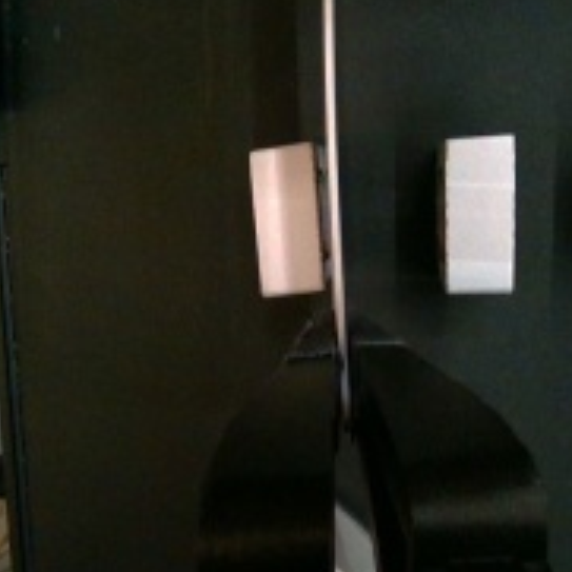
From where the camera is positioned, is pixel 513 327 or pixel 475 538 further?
pixel 513 327

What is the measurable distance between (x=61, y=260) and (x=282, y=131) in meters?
0.101

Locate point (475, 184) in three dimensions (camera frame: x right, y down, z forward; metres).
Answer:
(0.057, -0.023, 0.146)

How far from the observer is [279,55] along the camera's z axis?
183 millimetres

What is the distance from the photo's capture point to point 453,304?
0.179 m

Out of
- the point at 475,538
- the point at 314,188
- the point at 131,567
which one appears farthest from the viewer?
the point at 131,567

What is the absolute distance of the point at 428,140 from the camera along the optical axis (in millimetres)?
174

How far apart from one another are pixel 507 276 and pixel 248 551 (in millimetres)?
108

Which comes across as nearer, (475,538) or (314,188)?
(475,538)

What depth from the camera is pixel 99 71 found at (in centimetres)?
19.9

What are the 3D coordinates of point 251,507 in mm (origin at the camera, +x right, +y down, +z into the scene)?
(-5, 24, 73)

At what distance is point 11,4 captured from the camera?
0.668 feet

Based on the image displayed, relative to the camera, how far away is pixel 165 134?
196 mm

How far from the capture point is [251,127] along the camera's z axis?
0.188 metres

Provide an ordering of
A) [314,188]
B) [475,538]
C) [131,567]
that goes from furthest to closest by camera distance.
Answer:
[131,567] > [314,188] > [475,538]

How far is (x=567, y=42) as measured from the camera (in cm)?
16.1

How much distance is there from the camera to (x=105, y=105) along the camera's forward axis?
199mm

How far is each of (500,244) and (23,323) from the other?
0.628 ft

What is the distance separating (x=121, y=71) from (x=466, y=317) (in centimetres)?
14.9

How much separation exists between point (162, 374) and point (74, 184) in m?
0.068

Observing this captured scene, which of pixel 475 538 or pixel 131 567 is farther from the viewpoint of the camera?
pixel 131 567

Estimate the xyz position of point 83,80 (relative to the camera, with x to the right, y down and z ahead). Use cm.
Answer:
(-7.9, -6.1, 20.0)

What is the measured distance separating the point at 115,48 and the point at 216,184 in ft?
0.183
